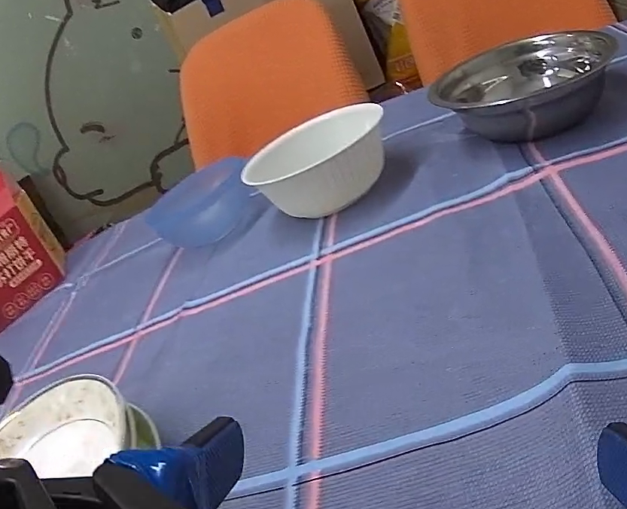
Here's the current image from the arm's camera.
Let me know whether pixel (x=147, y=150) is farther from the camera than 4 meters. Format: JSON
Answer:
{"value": false}
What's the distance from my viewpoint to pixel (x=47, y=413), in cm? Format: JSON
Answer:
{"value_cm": 29.8}
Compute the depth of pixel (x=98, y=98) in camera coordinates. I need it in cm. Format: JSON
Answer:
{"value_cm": 158.8}
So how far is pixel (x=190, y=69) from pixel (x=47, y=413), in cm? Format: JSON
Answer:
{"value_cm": 86.0}
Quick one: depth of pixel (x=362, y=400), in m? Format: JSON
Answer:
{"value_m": 0.231}
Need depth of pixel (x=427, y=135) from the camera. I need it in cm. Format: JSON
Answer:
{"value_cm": 44.2}
